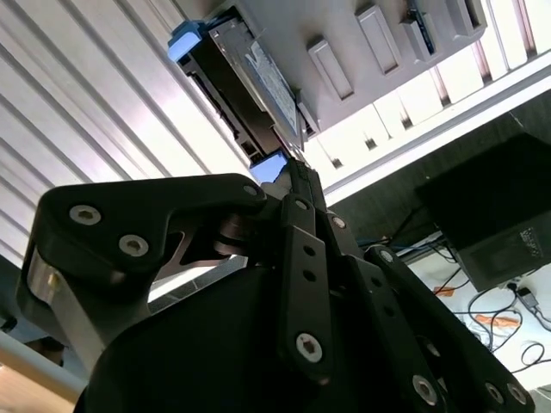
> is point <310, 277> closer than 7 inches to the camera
Yes
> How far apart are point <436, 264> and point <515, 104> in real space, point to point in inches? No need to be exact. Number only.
45
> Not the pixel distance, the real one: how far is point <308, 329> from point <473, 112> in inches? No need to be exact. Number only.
13
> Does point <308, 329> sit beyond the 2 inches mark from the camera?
Yes
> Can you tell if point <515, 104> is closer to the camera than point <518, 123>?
Yes
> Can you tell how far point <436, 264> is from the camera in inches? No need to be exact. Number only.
53
